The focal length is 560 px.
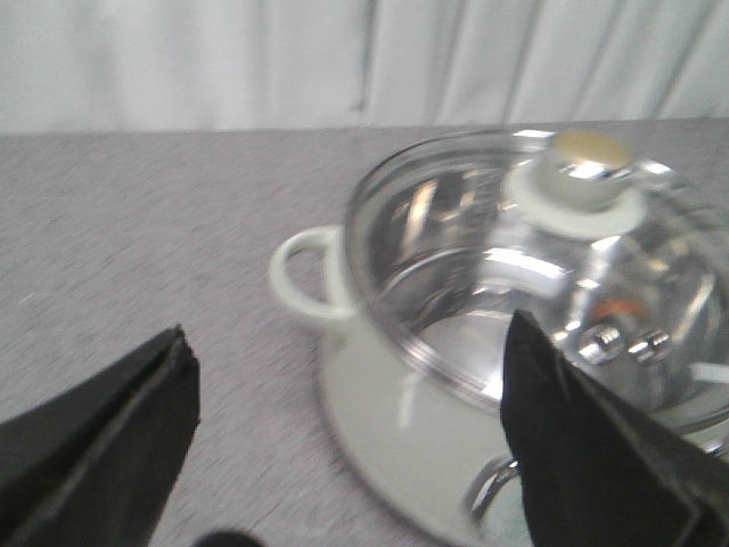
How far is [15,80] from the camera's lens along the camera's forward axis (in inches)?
22.45

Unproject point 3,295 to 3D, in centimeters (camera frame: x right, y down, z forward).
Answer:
(-27.7, 3.6, 43.2)

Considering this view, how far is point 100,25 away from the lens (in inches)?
21.77

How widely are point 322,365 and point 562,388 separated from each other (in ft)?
0.86

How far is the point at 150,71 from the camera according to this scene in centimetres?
59.4

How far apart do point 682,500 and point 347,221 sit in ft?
0.84

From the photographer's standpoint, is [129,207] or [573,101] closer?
[129,207]

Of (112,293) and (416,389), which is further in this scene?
(112,293)

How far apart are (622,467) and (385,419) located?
0.21 metres

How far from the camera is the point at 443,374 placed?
0.24 meters

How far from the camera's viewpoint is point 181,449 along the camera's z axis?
0.337 feet

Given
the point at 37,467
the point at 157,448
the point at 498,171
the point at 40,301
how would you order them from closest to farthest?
the point at 37,467 → the point at 157,448 → the point at 498,171 → the point at 40,301

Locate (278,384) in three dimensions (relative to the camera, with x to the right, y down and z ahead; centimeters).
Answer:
(-6.0, 9.5, 38.8)

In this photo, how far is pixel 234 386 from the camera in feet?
1.26

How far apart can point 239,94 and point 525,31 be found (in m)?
0.34

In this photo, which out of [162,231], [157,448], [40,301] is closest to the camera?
[157,448]

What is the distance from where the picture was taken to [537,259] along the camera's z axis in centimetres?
41.3

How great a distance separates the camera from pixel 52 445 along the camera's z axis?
0.07 m

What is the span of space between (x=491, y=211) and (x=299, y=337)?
17.2 centimetres

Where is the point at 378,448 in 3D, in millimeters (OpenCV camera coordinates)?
(7, 104, 291)

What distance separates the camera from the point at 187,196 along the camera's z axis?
550 mm

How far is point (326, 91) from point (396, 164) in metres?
0.32
